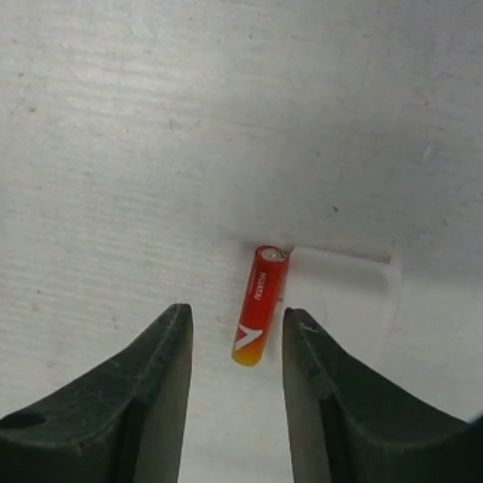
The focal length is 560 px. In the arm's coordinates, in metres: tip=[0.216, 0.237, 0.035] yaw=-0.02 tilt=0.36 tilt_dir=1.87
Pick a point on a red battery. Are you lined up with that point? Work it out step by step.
Red battery: pixel (272, 262)
Going straight down, the gripper lands at: (247, 259)
Gap right in the picture: about 0.008 m
Gap up in the picture: about 0.001 m
Picture right, in the arm's axes = (cos(yaw), sin(yaw)) = (cos(-0.02), sin(-0.02)) = (1.000, -0.020)
Picture up, in the arm's axes = (-sin(yaw), cos(yaw)) = (0.020, 1.000)
Move = gap right * picture right + gap up * picture up = 0.008 * (1.000, -0.020) + 0.001 * (0.020, 1.000) = (0.008, 0.001) m
New position = tip + move = (0.216, 0.237) + (0.008, 0.001) = (0.224, 0.238) m
Distance to move = sqrt(0.008^2 + 0.001^2) = 0.008 m
Lined up (within 0.02 m)? 0.008 < 0.02, so yes
